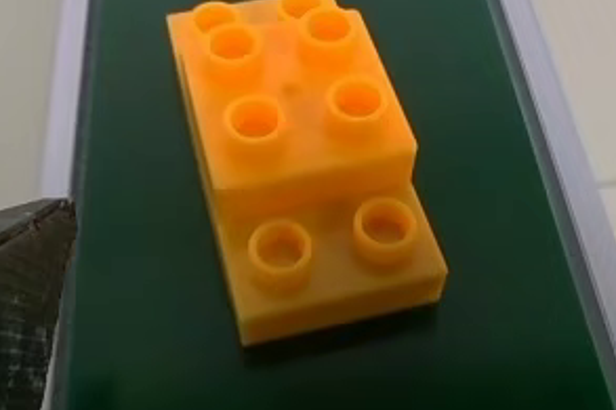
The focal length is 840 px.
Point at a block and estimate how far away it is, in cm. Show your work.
Position in the image: (299, 158)
Edges: (205, 180), (411, 130)
Size in pixels = sqrt((411 - 205)^2 + (180 - 130)^2) = 212 px
True size: about 2.9 cm
Distance = focal length * true size / size in pixels = 840 * 2.9 / 212 = 11.5 cm
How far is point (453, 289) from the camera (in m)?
0.123
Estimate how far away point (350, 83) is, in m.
0.116
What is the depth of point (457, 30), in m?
0.151
